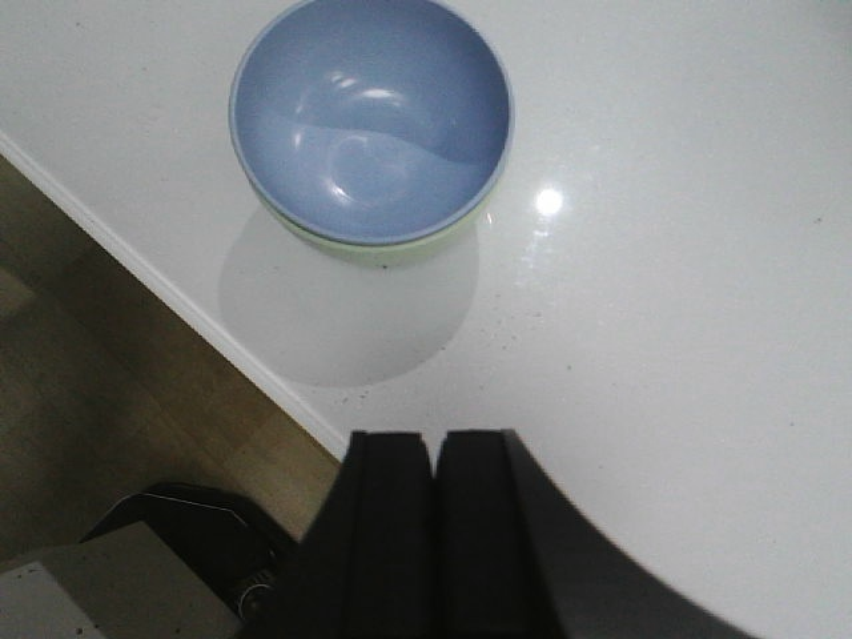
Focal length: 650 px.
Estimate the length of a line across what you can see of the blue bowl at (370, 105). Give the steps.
Physical size ~ 13.4 cm
Edge pixels: (230, 123), (510, 123)
Size in pixels = 510 - 230 = 280 px
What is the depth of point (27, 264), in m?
1.187
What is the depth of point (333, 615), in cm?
7.3
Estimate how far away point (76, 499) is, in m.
1.021
